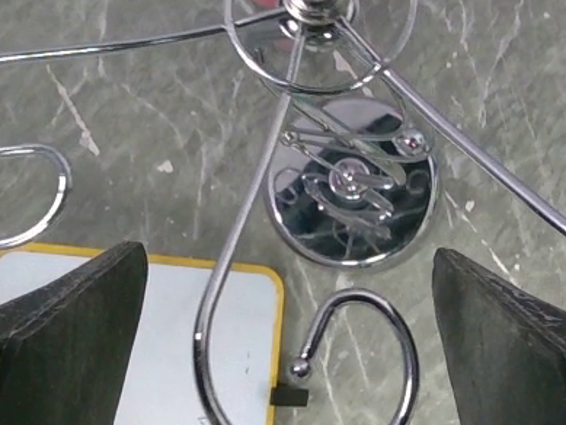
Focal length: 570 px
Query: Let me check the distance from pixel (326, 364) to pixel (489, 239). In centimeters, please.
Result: 16.4
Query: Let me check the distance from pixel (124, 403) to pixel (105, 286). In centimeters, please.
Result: 2.2
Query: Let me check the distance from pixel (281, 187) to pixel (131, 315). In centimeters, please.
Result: 36.2
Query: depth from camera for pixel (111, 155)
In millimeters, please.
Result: 509
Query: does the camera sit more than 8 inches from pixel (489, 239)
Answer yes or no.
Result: yes
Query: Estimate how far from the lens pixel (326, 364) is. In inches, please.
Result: 18.1
